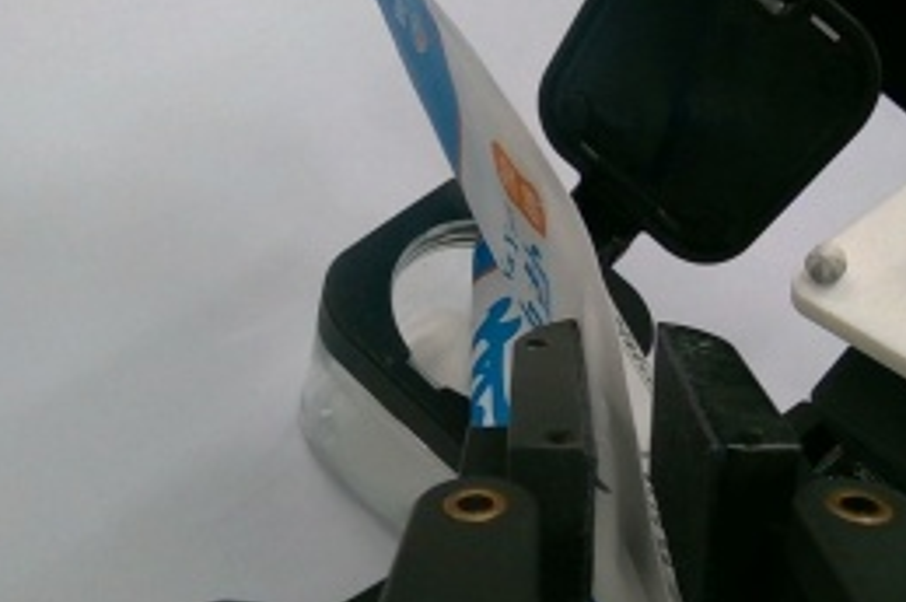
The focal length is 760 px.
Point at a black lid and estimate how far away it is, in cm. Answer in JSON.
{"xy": [708, 82], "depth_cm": 18.5}
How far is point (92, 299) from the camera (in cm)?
24.2
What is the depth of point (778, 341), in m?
0.346
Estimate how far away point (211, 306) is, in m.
0.255
